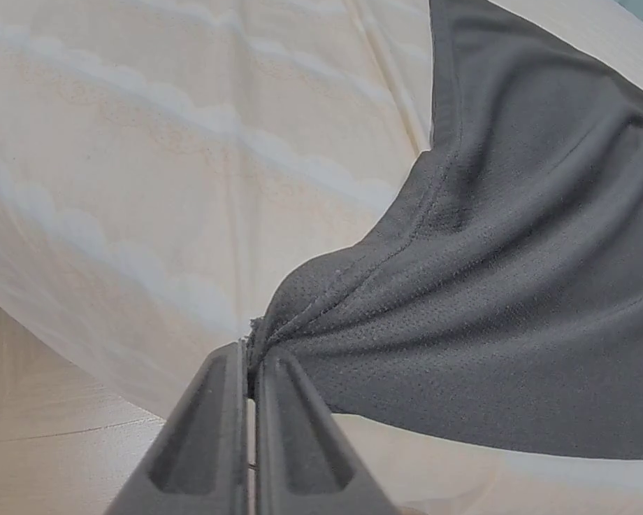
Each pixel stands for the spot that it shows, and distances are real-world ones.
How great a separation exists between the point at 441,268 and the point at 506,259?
40 mm

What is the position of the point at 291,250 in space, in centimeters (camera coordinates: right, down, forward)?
(-1.1, -0.2, 14.2)

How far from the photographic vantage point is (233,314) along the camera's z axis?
0.438 feet

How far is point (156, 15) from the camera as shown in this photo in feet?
0.565

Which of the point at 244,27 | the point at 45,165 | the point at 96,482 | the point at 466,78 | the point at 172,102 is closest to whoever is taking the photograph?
the point at 45,165

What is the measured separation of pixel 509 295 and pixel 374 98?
4.90 inches

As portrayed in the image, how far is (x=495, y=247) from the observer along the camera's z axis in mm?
161

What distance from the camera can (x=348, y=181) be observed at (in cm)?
16.2

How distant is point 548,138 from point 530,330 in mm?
134

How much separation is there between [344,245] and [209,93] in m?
0.098

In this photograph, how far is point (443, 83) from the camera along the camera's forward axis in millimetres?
213

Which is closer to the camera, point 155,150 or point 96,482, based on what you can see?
point 155,150

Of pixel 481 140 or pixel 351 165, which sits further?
pixel 481 140

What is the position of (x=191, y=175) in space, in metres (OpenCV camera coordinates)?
(-0.053, -0.032, 0.140)

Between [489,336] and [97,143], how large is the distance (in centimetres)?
18.6

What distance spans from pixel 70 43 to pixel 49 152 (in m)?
0.078

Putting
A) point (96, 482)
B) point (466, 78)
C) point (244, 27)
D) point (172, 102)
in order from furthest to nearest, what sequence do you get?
1. point (96, 482)
2. point (466, 78)
3. point (244, 27)
4. point (172, 102)

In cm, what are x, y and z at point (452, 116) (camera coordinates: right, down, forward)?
(7.7, -7.7, 19.4)

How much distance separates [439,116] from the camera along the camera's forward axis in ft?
0.646

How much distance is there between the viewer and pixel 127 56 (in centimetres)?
15.3

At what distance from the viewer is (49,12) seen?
0.149 meters

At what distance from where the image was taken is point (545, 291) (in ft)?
0.533
